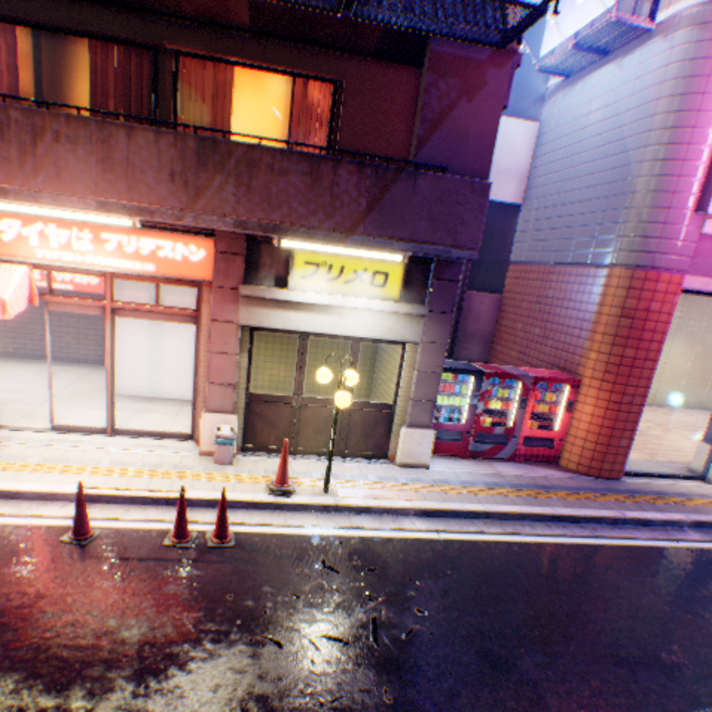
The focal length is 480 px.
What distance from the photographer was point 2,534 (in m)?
6.01

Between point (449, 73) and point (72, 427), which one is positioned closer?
point (449, 73)

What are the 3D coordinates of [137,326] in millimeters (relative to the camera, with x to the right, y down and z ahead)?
(-5418, -686, 11570)

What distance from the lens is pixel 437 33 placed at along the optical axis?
7.53 m

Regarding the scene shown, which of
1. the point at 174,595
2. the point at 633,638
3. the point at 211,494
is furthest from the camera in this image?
the point at 211,494

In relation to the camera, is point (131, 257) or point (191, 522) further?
point (131, 257)

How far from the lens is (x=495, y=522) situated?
840 cm

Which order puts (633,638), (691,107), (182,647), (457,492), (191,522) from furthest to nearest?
(691,107)
(457,492)
(191,522)
(633,638)
(182,647)

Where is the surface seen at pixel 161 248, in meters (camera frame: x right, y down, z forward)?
(-3.39, -1.81, 8.27)

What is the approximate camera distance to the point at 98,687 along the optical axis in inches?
159

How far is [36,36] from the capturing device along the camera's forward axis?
819 cm

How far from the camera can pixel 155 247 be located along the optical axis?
27.0 ft

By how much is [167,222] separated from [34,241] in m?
2.35

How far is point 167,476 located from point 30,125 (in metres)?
5.56

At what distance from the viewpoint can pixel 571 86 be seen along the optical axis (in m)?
12.8

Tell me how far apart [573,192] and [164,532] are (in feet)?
38.0

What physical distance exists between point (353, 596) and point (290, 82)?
28.5 ft

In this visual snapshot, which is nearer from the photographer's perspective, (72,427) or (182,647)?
(182,647)

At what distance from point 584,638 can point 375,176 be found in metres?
7.06

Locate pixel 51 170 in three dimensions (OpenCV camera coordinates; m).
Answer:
(-4.38, -2.62, 6.86)

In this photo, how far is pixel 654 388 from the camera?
1948 cm

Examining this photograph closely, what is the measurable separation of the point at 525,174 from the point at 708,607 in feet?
37.4

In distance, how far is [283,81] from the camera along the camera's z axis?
9.05m
